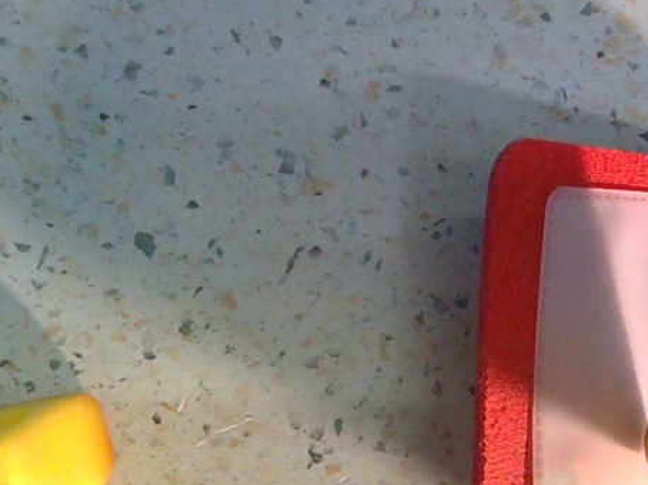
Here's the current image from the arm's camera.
[request] From where this photo was taken, how far away is the point at (568, 171), in cm?
[reply] 9.2
[request] From where this photo was taken, how far away is the point at (640, 330), in cm?
[reply] 9.9
[request] From where this photo was taken, how far away is the point at (403, 358), in cm?
[reply] 10.1
[request] From where this photo was taken, how far away is the point at (396, 33), in cm?
[reply] 9.6
